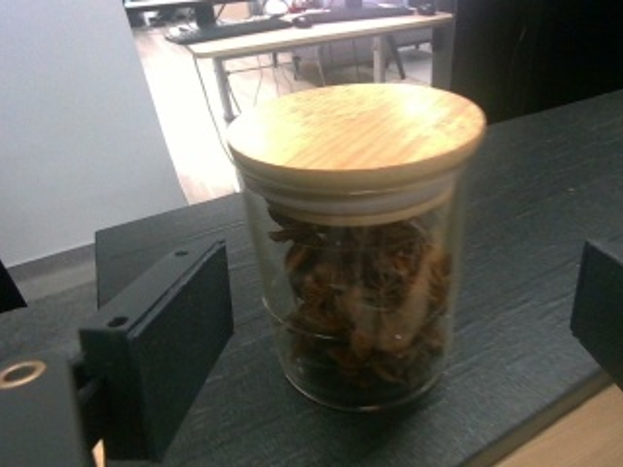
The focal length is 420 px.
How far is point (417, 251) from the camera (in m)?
0.107
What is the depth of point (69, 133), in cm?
136.2
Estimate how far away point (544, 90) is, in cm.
157.2
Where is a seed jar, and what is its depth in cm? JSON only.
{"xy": [353, 152], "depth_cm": 9.2}
